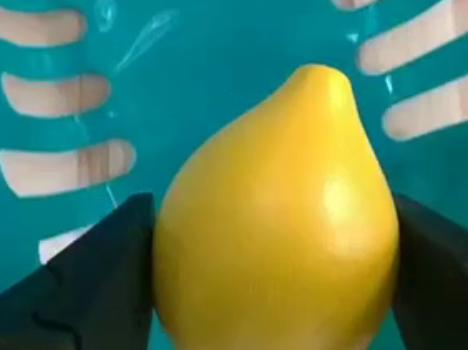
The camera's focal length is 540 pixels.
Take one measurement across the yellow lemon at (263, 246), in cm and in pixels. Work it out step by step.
Real size ~ 4.2 cm
Edge pixels: (155, 288), (391, 199)
Apparent size = sqrt((391 - 155)**2 + (288 - 199)**2) = 252 px
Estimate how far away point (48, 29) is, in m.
0.203
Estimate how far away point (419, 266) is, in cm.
8.6
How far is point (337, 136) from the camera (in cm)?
8.8
